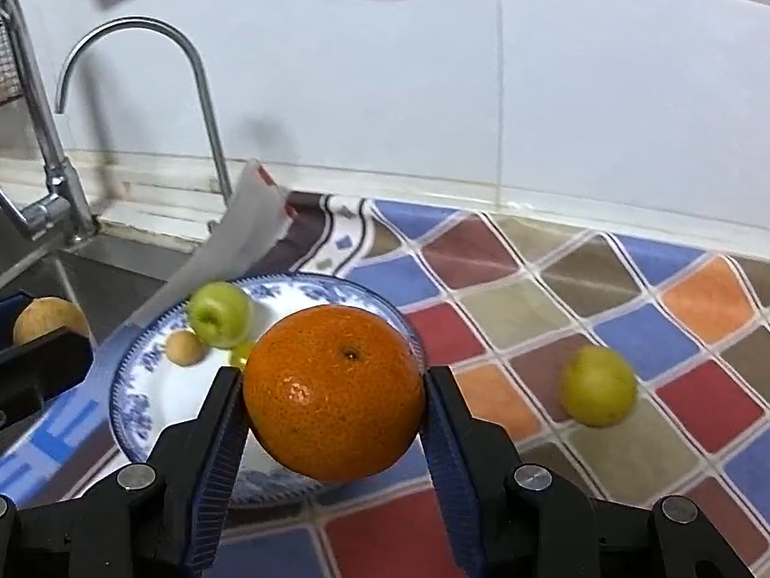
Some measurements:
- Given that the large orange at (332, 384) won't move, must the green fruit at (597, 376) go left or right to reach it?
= left
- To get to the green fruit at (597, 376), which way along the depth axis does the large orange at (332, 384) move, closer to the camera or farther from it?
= farther
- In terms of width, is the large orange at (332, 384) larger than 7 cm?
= No
